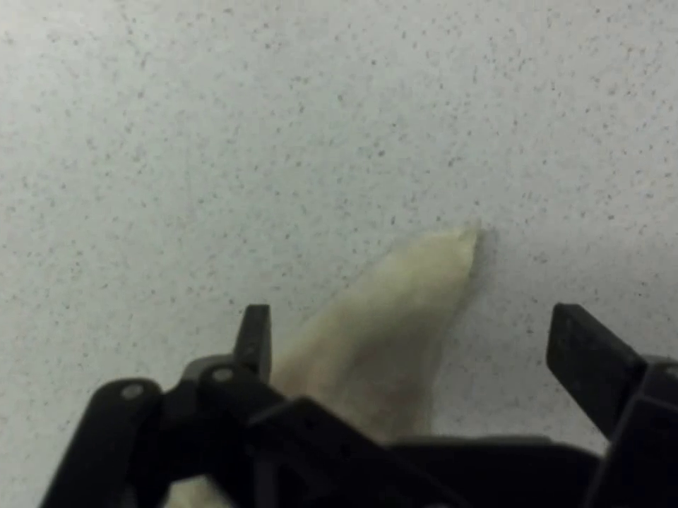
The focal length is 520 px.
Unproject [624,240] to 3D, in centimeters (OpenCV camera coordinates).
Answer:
(13.5, -0.7, 25.4)

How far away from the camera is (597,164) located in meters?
0.245

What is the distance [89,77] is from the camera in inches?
8.40

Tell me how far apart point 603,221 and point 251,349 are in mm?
195

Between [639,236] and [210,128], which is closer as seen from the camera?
[210,128]

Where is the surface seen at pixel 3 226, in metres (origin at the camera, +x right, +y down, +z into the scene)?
(-0.149, -0.012, 0.222)

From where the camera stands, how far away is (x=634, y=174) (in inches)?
9.75

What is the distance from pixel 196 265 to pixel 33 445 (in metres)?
0.123

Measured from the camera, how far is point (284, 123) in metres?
0.226

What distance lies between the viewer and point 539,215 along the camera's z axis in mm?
247

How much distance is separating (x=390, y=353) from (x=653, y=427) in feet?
0.505

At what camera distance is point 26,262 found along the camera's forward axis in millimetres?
227

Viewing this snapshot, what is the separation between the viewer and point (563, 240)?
0.824 feet

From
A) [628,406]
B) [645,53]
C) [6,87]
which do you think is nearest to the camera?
[628,406]

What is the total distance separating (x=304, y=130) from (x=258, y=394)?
147 mm

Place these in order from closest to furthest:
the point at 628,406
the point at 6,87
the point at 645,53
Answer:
the point at 628,406 < the point at 6,87 < the point at 645,53

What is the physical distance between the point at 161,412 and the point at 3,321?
0.562 ft

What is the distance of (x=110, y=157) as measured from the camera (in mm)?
221

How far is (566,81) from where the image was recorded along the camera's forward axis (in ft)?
0.772

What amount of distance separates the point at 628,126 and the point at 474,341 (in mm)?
121

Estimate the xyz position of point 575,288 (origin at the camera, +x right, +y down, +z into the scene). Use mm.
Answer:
(114, 17, 257)

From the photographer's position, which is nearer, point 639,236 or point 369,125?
point 369,125

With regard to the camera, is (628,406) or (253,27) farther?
(253,27)
